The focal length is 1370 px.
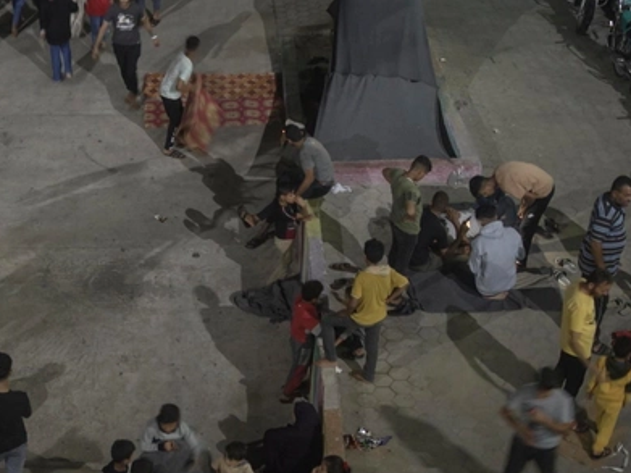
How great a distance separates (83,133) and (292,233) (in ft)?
12.1

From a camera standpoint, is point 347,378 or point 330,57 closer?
point 347,378

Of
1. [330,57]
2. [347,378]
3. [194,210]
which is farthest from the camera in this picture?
[330,57]

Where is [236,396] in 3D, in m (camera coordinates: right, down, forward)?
(-0.66, 1.34, 11.53)

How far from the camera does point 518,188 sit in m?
12.6

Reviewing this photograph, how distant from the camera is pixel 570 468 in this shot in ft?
35.3

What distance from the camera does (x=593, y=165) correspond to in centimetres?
1498

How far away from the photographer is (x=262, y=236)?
13372 millimetres

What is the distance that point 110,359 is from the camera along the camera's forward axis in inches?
467

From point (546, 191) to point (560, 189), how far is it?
72.7 inches

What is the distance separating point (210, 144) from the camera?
1512 centimetres

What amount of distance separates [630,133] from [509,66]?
1.88 m

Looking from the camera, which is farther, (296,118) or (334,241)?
(296,118)

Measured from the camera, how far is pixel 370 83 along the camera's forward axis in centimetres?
1442

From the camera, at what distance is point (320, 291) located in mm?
10766

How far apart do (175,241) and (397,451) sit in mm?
3677

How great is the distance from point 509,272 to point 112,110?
18.8ft

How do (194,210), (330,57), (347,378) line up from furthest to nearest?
(330,57) → (194,210) → (347,378)

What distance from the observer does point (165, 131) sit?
15.2 metres

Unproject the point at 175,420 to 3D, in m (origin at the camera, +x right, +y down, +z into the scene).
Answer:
(-0.96, 1.26, 9.37)

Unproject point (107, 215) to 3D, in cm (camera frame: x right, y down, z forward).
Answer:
(-211, -22, 1385)

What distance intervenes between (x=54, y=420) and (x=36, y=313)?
4.92 feet

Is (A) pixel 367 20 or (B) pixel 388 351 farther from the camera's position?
(A) pixel 367 20
